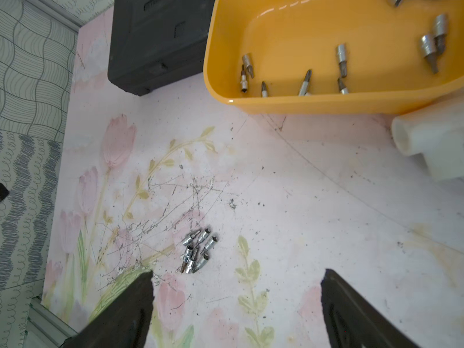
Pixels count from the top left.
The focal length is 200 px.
> Rotate the picture 90 degrees clockwise: which edge, bottom or top, is the white fitting at [447, 131] now closer to?
bottom
> Between saying the white fitting at [447, 131] is on the photo's right and saying it is on the photo's left, which is the mistake, the first or the second?
the second
